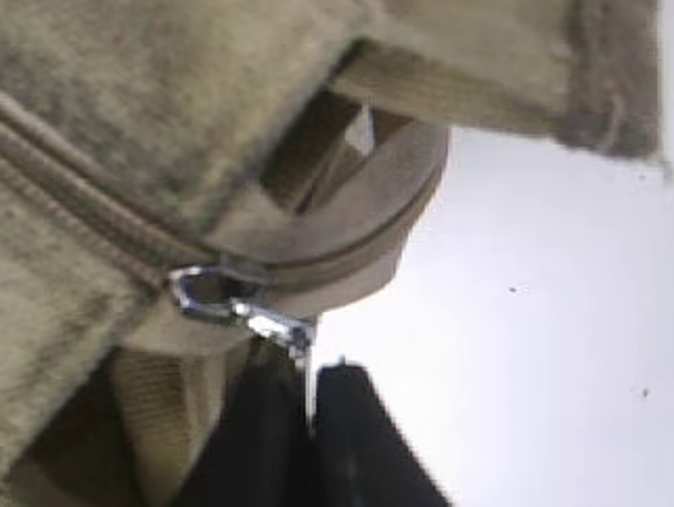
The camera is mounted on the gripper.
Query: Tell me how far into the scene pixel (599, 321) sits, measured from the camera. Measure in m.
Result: About 0.294m.
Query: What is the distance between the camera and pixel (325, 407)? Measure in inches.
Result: Somewhere near 4.2in.
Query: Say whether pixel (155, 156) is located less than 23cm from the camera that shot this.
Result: yes
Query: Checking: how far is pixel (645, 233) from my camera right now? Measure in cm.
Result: 28.7cm.
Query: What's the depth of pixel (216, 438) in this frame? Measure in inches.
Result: Close to 3.9in.
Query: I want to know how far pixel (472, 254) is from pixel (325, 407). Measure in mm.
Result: About 194mm.
